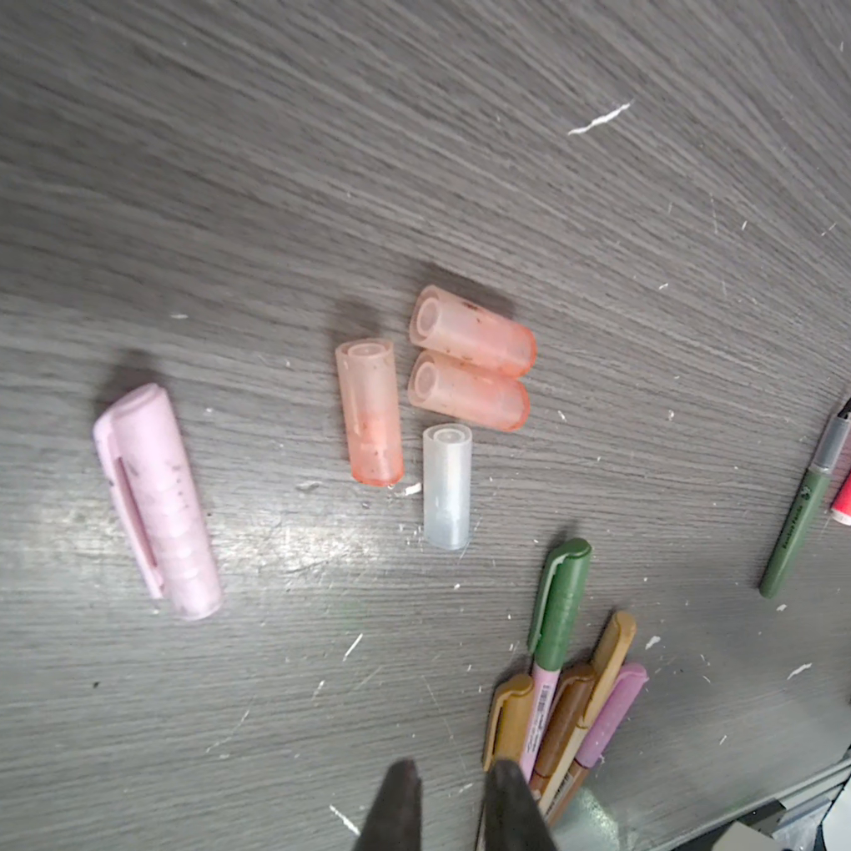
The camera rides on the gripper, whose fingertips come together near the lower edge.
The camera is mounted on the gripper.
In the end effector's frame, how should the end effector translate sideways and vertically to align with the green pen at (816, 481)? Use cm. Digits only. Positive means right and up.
(20.8, -5.5)
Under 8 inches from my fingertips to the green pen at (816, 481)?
No
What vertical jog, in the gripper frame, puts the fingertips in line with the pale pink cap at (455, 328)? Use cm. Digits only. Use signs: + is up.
5.4
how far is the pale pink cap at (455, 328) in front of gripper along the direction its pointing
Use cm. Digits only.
9.1
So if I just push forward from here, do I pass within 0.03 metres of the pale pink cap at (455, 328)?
No
